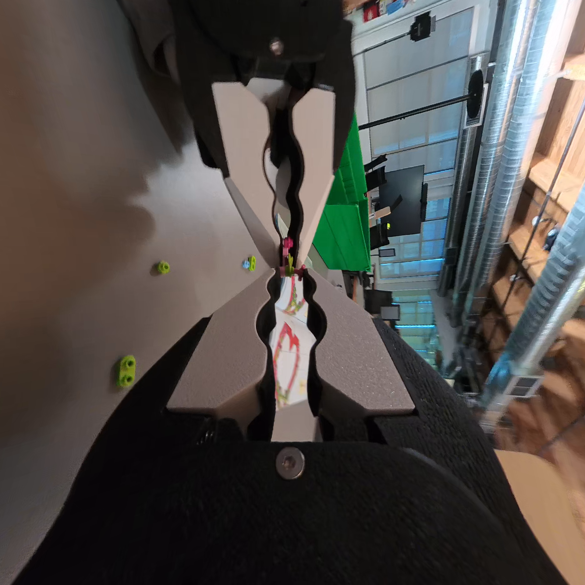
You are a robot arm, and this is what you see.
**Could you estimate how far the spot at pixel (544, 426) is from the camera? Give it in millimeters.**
It's 3861 millimeters away.

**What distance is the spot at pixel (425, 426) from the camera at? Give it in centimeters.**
It's 6.0 centimeters away.

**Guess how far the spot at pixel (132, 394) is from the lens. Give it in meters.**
Roughly 0.068 meters from the viewpoint.

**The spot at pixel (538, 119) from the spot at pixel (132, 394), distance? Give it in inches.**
Approximately 206.9 inches.

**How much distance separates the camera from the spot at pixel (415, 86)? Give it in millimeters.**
Its depth is about 4823 millimeters.

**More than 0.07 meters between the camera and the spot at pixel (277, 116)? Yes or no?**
yes

